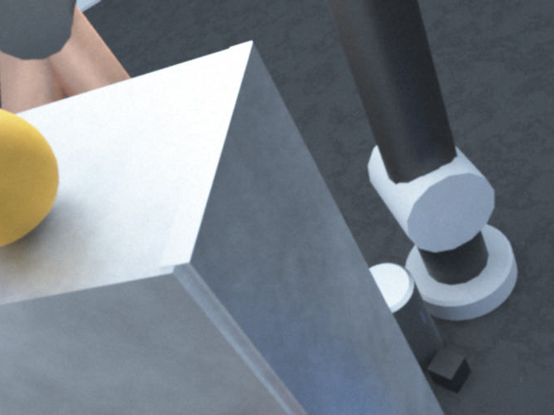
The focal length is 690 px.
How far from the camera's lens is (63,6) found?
541mm

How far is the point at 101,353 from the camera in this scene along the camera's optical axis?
1.048 feet

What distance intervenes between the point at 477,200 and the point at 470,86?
0.433 m

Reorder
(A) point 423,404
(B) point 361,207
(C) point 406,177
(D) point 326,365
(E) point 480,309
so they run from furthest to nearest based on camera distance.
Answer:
(B) point 361,207
(E) point 480,309
(C) point 406,177
(A) point 423,404
(D) point 326,365

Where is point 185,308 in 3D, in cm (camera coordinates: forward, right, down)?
(28.4, -3.7, 4.1)

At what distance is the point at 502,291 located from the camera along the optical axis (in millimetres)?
747

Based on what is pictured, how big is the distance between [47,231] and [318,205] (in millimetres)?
164

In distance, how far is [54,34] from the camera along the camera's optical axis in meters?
0.553

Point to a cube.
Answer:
(449, 370)

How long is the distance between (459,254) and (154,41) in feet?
3.696

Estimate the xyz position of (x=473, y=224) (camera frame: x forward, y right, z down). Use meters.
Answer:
(0.684, 0.197, 0.017)

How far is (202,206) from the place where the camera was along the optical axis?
289 mm

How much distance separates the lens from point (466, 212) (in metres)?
0.672

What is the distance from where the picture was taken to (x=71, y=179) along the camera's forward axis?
35.0 centimetres

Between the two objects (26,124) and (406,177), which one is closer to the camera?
(26,124)

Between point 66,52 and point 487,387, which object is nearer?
point 66,52

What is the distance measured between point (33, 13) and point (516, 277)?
0.561 meters

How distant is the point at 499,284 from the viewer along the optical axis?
74.0cm
